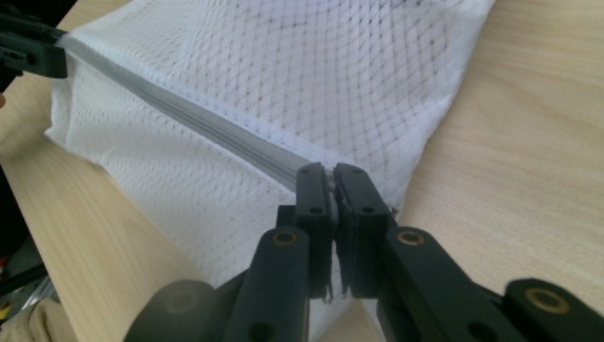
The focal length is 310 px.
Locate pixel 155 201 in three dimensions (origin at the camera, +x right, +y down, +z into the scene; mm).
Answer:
(-99, 21, 210)

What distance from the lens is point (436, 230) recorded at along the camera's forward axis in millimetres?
138

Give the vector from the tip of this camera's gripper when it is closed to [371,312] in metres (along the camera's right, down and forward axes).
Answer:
(0.020, 0.052, 0.014)

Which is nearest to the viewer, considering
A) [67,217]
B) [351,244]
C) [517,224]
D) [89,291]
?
[351,244]

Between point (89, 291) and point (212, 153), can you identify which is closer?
point (212, 153)

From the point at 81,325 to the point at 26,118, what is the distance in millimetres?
291

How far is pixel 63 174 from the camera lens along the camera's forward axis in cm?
28.5

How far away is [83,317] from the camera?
21.1 centimetres

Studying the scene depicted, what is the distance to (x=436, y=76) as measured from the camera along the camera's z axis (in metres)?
0.154

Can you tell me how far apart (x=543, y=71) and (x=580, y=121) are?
0.094 feet

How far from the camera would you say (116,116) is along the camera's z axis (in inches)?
8.74

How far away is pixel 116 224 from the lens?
0.230 meters

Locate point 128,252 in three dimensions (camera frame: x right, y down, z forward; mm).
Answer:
(-120, 57, 214)

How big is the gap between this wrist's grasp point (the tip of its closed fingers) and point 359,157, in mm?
48

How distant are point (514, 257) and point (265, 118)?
13.9 centimetres

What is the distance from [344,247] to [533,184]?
100mm

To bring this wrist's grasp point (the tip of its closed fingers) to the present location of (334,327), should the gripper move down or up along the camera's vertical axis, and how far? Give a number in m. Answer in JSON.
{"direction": "down", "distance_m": 0.060}

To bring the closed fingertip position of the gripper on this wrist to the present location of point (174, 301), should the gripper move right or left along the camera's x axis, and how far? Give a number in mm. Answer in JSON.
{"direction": "left", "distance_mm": 31}

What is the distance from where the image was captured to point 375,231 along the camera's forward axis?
75 mm

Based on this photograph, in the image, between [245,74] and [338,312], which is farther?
[245,74]

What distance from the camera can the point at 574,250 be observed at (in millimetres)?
116

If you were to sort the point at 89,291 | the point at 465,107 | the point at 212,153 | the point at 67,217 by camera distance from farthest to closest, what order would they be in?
the point at 67,217
the point at 89,291
the point at 212,153
the point at 465,107

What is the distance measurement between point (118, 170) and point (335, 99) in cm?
17.8

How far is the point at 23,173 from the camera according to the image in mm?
318

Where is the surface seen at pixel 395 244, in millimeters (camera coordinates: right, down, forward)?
(20, 16, 67)

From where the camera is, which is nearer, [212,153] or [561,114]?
[561,114]

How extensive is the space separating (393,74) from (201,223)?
13.7cm
